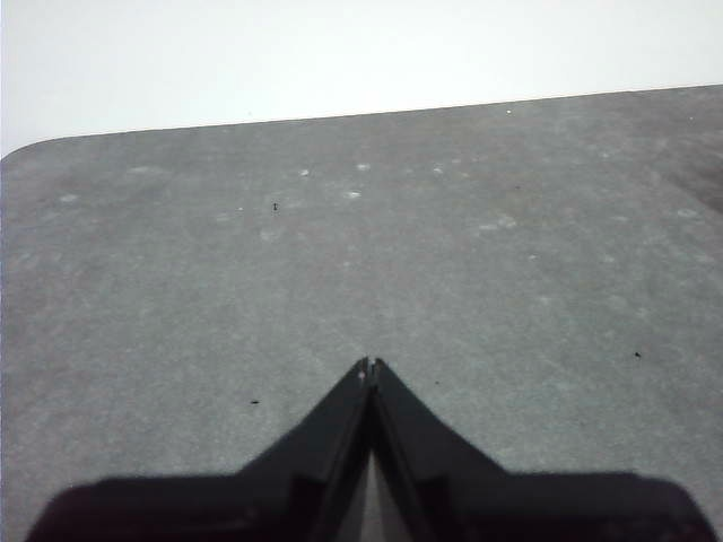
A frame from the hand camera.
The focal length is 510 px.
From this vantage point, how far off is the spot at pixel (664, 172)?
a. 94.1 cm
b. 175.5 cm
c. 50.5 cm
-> c.
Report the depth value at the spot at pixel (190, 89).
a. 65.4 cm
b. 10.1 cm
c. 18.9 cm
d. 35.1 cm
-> a.
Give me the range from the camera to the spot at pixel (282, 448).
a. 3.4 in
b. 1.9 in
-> a.
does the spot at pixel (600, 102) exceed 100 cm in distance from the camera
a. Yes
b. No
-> b.
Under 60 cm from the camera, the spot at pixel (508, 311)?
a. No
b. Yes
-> b.
